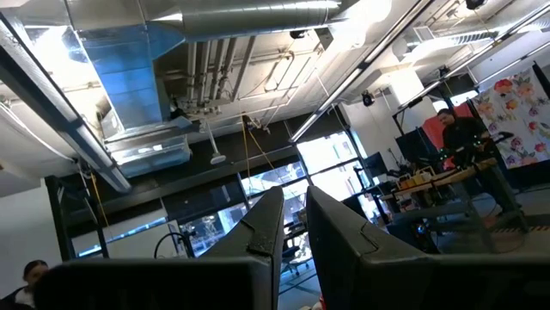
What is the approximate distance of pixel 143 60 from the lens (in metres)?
2.127

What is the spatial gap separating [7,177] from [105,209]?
4.265 feet

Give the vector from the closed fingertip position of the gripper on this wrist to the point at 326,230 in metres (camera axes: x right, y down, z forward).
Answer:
(0.004, 0.002, -0.031)

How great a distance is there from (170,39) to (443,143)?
3067 millimetres

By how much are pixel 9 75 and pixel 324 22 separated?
93.34 inches

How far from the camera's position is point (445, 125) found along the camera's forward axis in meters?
3.241

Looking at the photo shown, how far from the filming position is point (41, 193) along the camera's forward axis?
3715 mm

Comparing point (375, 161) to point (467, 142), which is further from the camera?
point (375, 161)

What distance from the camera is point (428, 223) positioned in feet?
11.369

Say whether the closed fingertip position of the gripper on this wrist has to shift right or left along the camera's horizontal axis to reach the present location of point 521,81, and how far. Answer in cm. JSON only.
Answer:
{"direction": "right", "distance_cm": 209.1}

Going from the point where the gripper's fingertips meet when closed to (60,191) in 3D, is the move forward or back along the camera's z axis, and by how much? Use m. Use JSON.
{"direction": "forward", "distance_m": 1.975}

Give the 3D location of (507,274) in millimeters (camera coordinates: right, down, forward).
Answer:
(31, 16, 36)

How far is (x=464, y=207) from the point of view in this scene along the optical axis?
287.0 centimetres

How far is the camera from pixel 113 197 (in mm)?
4375

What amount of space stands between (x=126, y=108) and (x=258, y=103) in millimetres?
2101

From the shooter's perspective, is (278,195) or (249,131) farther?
(249,131)

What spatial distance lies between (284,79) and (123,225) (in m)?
3.340

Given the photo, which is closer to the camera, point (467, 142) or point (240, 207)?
point (467, 142)

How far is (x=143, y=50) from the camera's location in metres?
2.035

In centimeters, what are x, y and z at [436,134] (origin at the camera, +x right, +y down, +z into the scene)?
(196.2, -25.7, 338.4)

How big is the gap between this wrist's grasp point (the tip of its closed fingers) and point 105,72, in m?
2.480

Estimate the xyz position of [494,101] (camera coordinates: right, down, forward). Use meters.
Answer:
(2.076, -0.517, 2.613)

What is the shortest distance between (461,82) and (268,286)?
5.572 meters

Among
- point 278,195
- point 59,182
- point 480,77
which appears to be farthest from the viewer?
point 480,77

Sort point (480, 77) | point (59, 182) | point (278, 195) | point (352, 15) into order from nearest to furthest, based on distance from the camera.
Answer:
point (278, 195) → point (59, 182) → point (352, 15) → point (480, 77)

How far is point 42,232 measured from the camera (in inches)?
140.45

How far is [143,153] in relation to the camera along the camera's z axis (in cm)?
399.0
